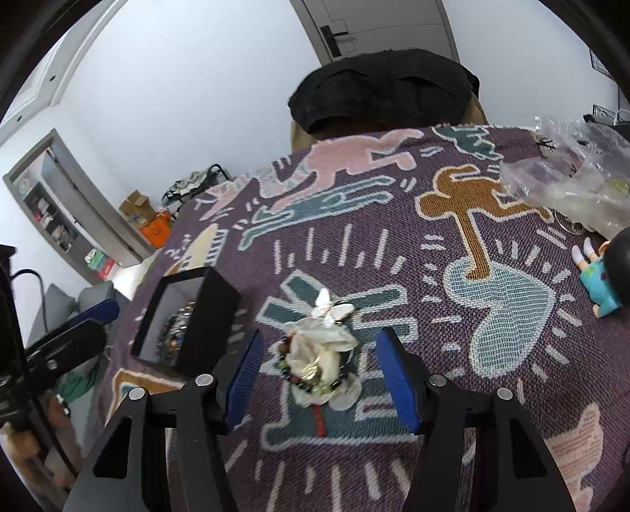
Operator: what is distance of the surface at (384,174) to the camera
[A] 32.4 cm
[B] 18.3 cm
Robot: A
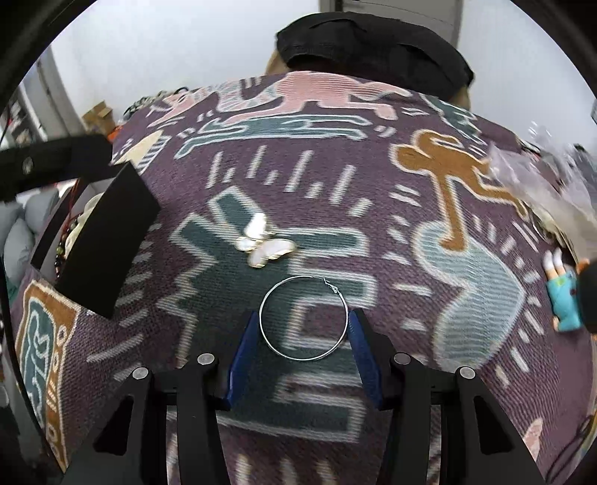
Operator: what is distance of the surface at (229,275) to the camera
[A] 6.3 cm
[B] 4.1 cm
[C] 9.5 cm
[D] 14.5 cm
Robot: D
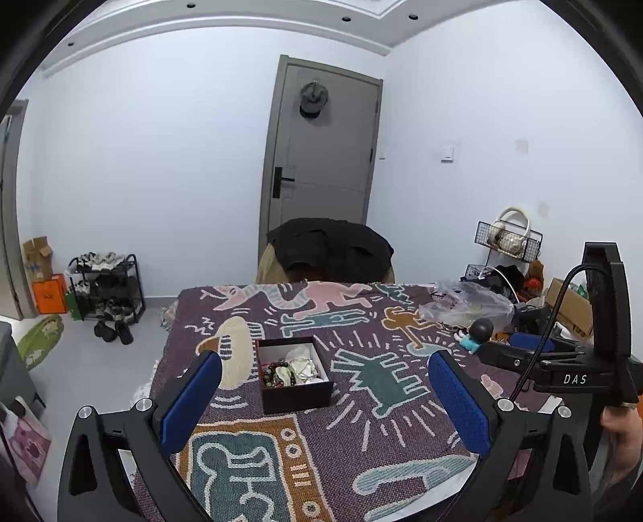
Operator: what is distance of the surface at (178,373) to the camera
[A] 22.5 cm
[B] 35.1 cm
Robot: B
